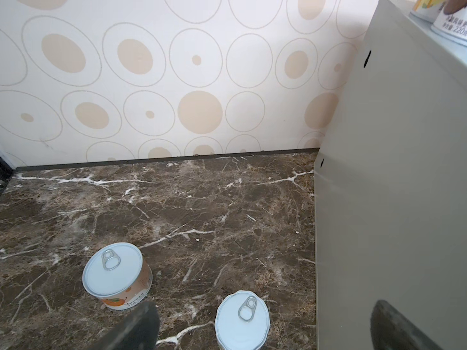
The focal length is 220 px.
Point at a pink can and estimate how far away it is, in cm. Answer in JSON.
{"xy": [243, 324], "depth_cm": 29.0}
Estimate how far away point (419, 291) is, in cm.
16.5
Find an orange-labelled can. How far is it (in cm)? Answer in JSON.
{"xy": [114, 275], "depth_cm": 30.4}
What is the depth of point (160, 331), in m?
0.32
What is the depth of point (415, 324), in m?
0.16
